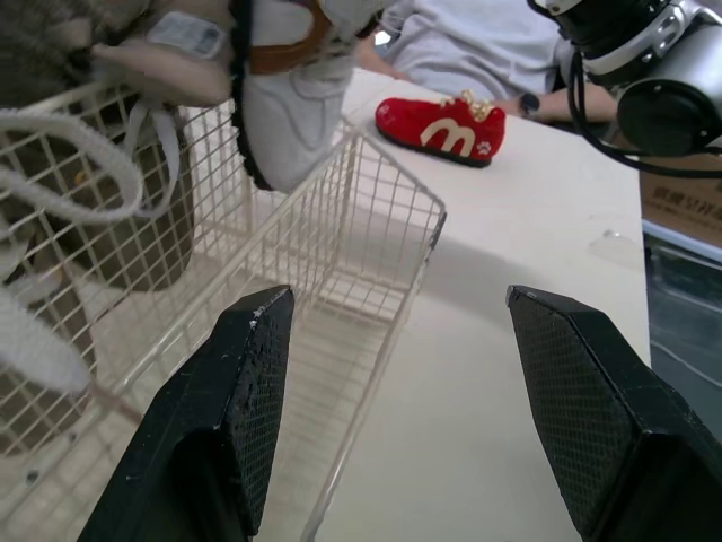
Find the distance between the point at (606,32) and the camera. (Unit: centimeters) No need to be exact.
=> 28 cm.
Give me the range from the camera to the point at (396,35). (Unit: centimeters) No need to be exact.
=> 111 cm.
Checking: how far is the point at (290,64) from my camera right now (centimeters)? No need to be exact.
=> 18 cm.
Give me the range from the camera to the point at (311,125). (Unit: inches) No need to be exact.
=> 8 in.
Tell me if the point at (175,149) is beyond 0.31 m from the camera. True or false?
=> False.
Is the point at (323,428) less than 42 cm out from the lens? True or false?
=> True.
